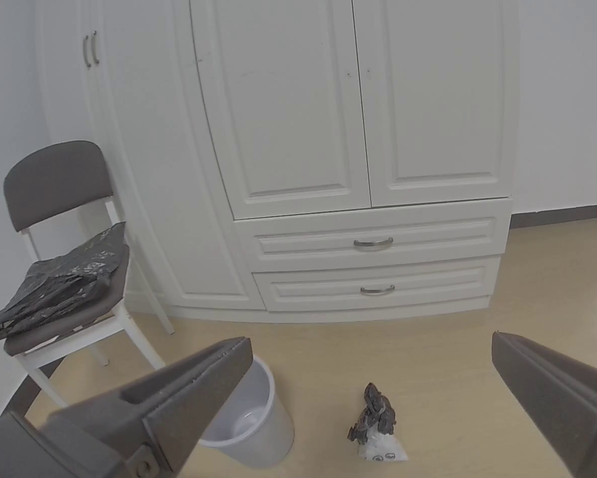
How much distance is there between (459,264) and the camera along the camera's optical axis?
68.2 centimetres

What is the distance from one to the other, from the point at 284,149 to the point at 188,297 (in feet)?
2.374

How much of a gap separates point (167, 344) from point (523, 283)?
145.6 centimetres

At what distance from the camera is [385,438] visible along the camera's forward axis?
500 millimetres

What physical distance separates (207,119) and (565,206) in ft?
5.705

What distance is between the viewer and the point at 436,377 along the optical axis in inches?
25.19

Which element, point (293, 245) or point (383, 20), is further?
point (293, 245)

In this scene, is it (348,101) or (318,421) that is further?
(318,421)

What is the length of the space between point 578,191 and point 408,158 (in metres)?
1.292

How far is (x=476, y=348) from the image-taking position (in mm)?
662

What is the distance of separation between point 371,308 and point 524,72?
121.5 cm

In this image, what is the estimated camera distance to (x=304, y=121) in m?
0.588

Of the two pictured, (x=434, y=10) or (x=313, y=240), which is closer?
(x=434, y=10)

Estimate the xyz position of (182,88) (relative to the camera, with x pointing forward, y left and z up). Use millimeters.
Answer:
(613, 324, 377)

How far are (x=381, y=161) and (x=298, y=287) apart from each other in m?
0.484

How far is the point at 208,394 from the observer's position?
7.1cm

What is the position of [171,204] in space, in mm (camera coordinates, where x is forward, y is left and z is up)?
(810, 404, 99)

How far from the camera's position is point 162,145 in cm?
71.1

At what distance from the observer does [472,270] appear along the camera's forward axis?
0.683 m

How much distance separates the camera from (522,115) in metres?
0.814

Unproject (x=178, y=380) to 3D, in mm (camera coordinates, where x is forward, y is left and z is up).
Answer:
(64, 33, -37)
